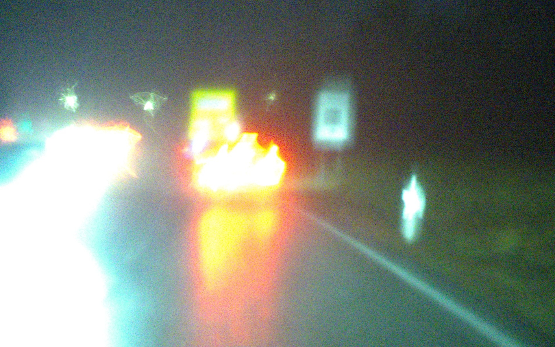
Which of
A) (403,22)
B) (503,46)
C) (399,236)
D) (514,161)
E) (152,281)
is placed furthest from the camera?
(403,22)

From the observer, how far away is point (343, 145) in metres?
36.1

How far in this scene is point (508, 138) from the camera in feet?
90.5

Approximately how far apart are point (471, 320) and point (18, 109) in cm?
6208

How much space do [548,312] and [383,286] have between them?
7.45ft

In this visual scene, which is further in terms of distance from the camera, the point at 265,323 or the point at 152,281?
the point at 152,281

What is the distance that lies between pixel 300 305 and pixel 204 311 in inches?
41.3

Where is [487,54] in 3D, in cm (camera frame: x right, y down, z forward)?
(585, -317, 2735)

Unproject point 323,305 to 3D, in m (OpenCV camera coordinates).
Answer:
(0.47, 1.34, 9.85)

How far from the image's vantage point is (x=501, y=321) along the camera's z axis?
8.79m

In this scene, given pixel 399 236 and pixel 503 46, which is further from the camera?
pixel 503 46

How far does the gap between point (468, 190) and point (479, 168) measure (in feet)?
11.5

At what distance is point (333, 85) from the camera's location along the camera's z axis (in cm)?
3599

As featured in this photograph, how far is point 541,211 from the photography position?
21.0 m

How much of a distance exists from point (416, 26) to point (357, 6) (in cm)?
229

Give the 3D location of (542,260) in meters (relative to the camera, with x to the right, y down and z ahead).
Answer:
(4.03, 1.36, 14.99)

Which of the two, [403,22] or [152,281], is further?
[403,22]

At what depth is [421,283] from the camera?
456 inches

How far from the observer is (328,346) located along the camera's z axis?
7942 mm

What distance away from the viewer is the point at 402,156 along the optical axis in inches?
1597

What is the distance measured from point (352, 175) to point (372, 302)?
26115 millimetres

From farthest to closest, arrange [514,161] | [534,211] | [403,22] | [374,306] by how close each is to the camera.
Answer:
[403,22]
[514,161]
[534,211]
[374,306]

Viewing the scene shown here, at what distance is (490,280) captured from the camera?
1155 centimetres
